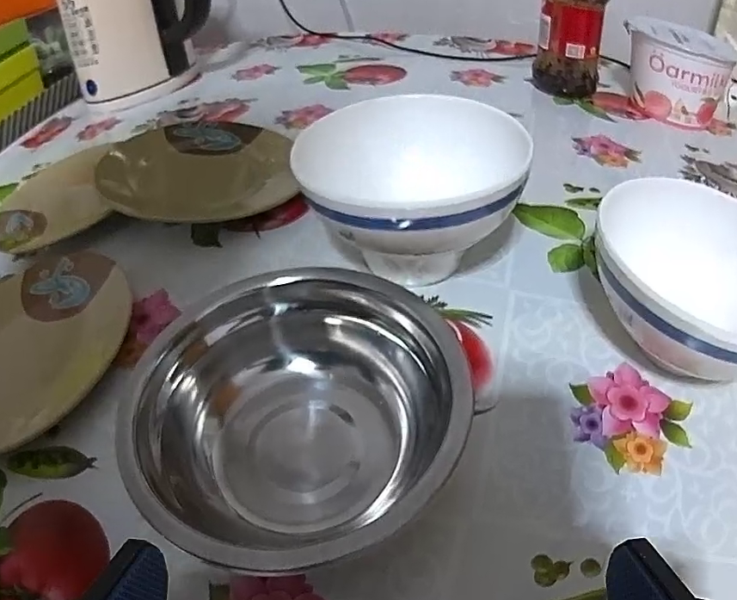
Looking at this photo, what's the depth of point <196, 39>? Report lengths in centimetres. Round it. 80
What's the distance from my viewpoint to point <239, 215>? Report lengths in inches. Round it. 12
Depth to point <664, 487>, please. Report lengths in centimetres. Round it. 18
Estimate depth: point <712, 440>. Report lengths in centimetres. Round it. 19
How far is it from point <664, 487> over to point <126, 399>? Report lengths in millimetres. 215
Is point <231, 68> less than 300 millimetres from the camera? no
